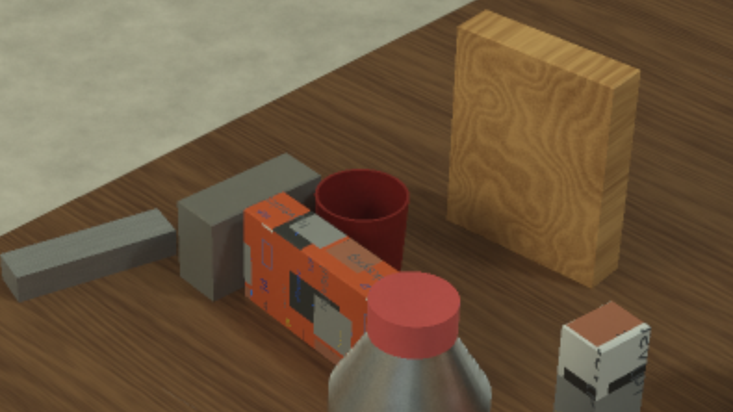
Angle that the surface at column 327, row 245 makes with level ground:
0 deg
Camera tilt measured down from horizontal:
34 deg
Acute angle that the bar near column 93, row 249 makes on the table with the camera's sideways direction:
30 deg
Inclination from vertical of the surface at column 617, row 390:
0 deg
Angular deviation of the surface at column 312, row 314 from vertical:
0 deg
